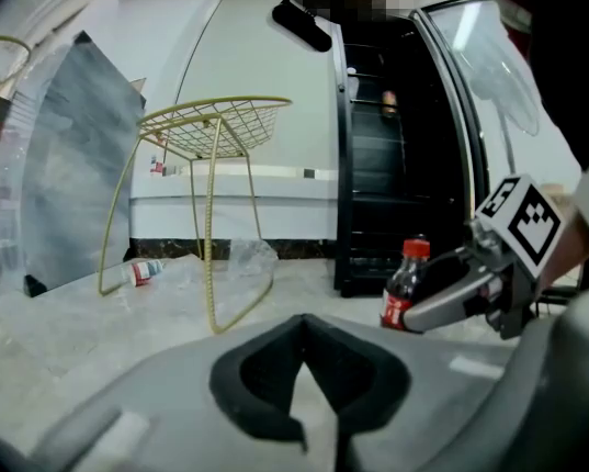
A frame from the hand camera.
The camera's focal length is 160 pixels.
Comparing point (199, 289) and the bottle at pixel (405, 283), the more distant object is point (199, 289).
From the camera's viewpoint, the farther of the fridge at pixel (377, 173) and point (285, 197) is point (285, 197).
The Euclidean distance from the fridge at pixel (377, 173) to the bottle at pixel (405, 283) measures 0.576 metres.
The scene depth at point (238, 153) is 0.523 metres.
Point (212, 334) appears at a camera distance of 0.239 metres.
Point (305, 272) is at a depth of 0.588 metres.
The camera is separated from point (236, 201) by 0.715 metres.
Straight-line distance, point (236, 201) to point (238, 153): 0.243 metres.
